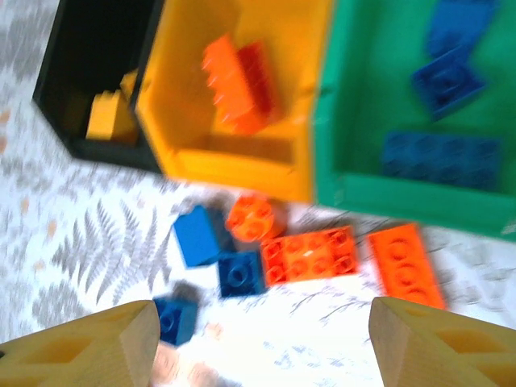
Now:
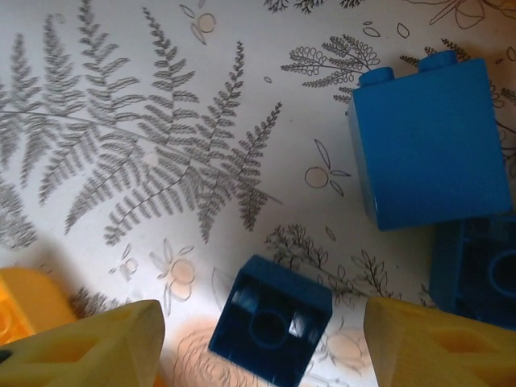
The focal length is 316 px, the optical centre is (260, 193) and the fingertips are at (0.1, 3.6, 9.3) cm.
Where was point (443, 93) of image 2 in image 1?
[196, 219]
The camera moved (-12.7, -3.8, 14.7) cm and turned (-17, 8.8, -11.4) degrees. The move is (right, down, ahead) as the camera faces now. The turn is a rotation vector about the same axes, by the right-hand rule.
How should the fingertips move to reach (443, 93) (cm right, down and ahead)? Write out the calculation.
Match in image 1: (196, 219)
Lens distortion: small
With the camera's turn undone = (196, 219) rotated by (17, -8.8, 11.4) degrees = (146, 104)
Shift in x = 146 − 443 = -297 px
Pixels from centre = 146 − 260 = -114 px
Depth = (focal length × move right − pixels from centre × move ahead) ÷ shift = (316 × (-12.7) − (-114) × 14.7) ÷ (-297) = (-4013.2 − (-1675.8)) ÷ (-297) = -2337.4 ÷ (-297) = 7.9 cm
Right of the camera = (x − centre x) × depth ÷ focal length = (443 − 260) × 7.9 ÷ 316 = 4.6 cm
Down from the camera = (y − centre y) × depth ÷ focal length = (93 − 193) × 7.9 ÷ 316 = -2.5 cm
Offset = (right, down, depth) − fingertips = (4.6, -2.5, 7.9) − (0.1, 3.6, 9.3) = (4.5, -6.1, -1.4) cm
Between the fingers? no
